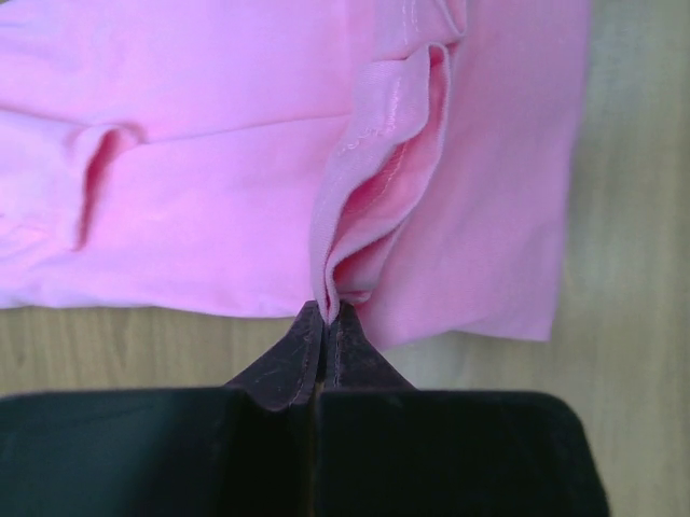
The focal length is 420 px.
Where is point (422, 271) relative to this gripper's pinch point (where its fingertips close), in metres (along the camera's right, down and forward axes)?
(0.038, -0.013, 0.033)

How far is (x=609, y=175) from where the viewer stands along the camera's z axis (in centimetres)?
20.7

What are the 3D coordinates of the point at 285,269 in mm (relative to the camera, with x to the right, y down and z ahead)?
(-36, 3, 243)

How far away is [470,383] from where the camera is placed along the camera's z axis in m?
0.239

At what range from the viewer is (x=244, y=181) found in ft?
0.788

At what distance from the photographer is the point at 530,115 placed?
198mm

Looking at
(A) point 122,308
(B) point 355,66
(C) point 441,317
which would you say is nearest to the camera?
(C) point 441,317

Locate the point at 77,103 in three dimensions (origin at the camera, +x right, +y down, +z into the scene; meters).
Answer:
(-0.170, -0.101, 0.262)

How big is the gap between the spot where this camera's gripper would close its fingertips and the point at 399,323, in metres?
0.036

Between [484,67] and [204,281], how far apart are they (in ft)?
0.625

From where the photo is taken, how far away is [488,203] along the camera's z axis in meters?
0.196

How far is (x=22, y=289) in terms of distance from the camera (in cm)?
27.6

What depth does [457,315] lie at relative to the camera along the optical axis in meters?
0.188

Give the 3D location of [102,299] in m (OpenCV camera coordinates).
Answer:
(-0.157, 0.023, 0.267)

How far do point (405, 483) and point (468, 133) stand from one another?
185 mm

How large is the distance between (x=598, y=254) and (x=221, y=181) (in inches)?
8.18

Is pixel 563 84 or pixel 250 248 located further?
pixel 250 248

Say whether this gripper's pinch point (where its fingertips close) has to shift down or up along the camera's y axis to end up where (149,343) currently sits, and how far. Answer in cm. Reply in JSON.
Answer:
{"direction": "down", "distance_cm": 3.7}

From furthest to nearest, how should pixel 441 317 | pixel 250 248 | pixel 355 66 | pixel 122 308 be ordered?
pixel 122 308 → pixel 250 248 → pixel 355 66 → pixel 441 317

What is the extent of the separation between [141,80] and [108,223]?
9.0cm

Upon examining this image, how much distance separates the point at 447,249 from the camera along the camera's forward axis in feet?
0.618

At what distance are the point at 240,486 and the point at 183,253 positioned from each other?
23.6 cm

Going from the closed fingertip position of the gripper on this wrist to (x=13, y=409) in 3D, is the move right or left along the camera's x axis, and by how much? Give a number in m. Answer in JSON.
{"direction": "left", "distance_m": 0.021}

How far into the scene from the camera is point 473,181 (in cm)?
19.3

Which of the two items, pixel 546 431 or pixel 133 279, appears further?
pixel 133 279

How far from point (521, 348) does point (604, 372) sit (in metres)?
0.043
